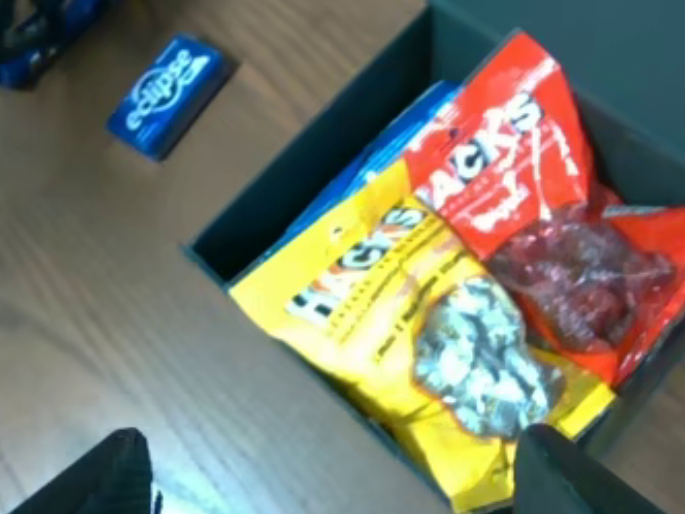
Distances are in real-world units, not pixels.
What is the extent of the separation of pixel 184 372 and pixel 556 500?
1.062 ft

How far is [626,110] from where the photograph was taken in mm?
312

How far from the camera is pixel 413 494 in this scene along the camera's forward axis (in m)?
0.346

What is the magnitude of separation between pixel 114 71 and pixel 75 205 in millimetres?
101

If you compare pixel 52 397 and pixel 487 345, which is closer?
pixel 487 345

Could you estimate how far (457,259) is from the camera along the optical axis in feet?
1.032

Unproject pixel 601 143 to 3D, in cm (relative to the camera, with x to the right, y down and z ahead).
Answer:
(12.5, -5.5, 32.4)

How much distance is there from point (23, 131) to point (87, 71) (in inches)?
2.35

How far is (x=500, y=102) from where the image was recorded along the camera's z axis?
325mm

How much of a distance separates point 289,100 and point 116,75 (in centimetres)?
12.6

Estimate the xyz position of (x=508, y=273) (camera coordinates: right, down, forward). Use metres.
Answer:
(0.079, 0.008, 0.322)

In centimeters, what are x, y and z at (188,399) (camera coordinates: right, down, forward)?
(-8.6, 7.9, 37.5)

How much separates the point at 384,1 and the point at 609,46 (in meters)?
0.159

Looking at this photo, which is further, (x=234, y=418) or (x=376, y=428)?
(x=234, y=418)

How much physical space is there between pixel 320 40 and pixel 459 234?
0.186 m

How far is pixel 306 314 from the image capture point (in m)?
0.294

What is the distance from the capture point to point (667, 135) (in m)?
0.307

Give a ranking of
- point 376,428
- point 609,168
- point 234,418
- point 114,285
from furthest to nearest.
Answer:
point 114,285 → point 234,418 → point 609,168 → point 376,428

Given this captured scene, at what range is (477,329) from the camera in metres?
0.308

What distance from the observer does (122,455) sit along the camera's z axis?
3.27 inches

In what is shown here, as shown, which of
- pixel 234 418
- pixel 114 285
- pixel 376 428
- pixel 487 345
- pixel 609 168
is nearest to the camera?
pixel 376 428

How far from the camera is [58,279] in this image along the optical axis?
0.408 m

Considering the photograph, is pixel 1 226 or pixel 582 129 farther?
pixel 1 226
